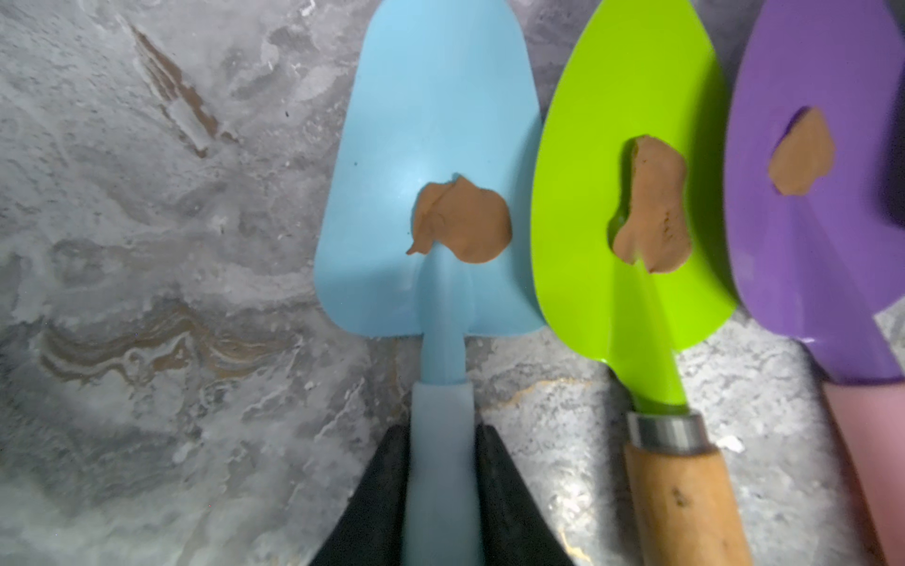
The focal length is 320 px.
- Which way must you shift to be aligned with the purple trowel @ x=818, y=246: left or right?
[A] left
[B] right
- B
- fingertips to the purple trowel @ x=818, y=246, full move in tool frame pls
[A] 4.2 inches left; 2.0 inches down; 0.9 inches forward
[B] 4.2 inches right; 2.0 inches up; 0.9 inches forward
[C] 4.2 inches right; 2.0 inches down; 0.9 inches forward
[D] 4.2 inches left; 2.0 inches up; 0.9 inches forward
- B
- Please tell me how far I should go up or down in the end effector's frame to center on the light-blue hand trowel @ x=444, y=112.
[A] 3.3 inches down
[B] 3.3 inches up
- B
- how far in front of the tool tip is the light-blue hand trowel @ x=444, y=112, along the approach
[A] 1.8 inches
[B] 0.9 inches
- A
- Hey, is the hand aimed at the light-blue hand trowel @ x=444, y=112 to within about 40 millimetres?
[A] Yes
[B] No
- B
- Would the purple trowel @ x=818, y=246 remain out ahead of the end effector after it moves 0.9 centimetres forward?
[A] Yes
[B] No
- A
